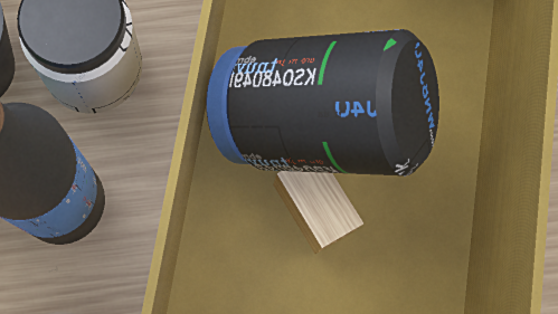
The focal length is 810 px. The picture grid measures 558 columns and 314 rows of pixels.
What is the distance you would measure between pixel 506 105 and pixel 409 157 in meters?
0.11

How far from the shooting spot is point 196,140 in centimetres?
52.6

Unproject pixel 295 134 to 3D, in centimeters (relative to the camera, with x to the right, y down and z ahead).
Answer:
(0.9, -1.3, 45.6)

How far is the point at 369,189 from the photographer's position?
1.838 ft

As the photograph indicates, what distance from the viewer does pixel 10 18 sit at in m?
0.57

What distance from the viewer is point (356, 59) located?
43.8 centimetres

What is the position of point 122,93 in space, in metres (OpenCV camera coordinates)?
(-0.106, -0.043, 0.541)

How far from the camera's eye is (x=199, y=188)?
55.2 cm

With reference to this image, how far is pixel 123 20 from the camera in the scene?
0.48 metres

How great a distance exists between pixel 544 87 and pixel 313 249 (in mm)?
177

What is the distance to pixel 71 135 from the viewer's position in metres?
0.56

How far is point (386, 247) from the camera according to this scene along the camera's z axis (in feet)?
1.81

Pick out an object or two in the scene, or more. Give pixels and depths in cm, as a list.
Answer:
- bottle [15, 160]: 37.1 cm
- jar [327, 103]: 44.1 cm
